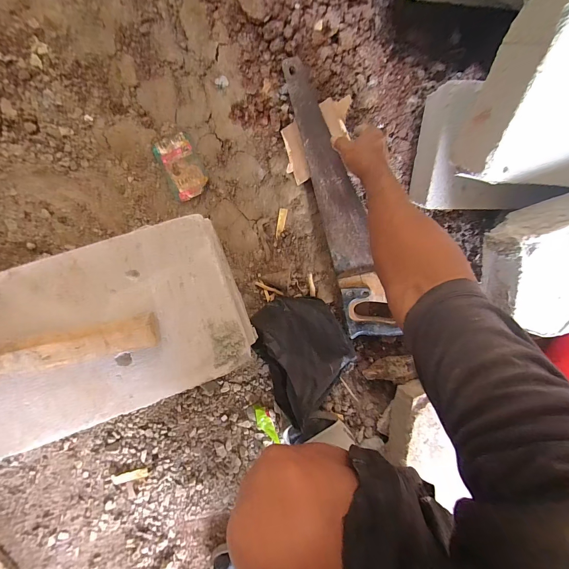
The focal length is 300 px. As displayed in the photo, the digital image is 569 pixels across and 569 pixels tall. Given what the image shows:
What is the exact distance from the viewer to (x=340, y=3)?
18.56 inches

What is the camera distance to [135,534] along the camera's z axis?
0.576m

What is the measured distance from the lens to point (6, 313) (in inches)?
13.02

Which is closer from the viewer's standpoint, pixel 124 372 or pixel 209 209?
pixel 124 372

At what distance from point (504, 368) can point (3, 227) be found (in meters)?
0.742

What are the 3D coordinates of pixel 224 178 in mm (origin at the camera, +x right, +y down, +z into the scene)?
(-114, -203, 572)

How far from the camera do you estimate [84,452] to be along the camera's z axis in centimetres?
55.9

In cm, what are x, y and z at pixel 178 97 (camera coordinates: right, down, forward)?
(-19.3, -34.2, 54.8)

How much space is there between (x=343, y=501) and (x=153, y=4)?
0.762 metres

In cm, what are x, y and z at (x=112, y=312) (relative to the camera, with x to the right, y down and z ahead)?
(-19.7, 3.2, 34.4)

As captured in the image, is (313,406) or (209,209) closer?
(313,406)

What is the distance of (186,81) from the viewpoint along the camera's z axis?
0.542 m

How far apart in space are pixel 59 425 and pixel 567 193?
0.734m

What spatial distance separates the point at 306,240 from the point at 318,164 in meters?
0.144

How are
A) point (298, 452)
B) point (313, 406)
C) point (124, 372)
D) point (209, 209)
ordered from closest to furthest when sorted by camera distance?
1. point (298, 452)
2. point (124, 372)
3. point (313, 406)
4. point (209, 209)

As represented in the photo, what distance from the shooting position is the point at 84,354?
0.316 m

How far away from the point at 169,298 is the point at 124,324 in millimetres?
56

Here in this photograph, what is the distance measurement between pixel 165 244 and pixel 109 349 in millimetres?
130

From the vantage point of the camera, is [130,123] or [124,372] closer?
[124,372]

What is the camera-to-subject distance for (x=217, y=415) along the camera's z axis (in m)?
0.594

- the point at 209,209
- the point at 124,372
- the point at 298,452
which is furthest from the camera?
the point at 209,209

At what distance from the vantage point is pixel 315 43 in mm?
506

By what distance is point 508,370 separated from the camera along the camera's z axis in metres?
0.199
